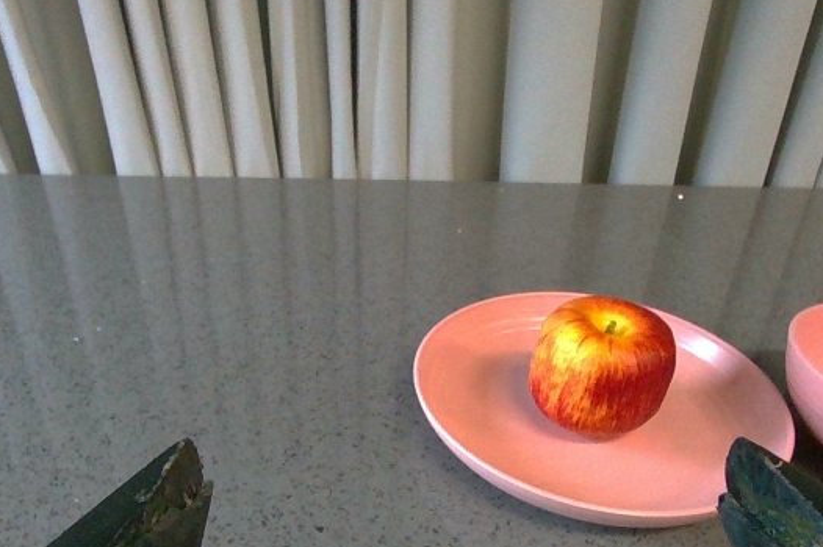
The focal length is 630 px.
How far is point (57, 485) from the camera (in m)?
0.301
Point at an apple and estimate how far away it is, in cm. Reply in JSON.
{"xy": [604, 355], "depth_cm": 29.3}
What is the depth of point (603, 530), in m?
0.281
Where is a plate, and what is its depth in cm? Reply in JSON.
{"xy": [656, 475], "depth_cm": 30.8}
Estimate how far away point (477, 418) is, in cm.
34.4
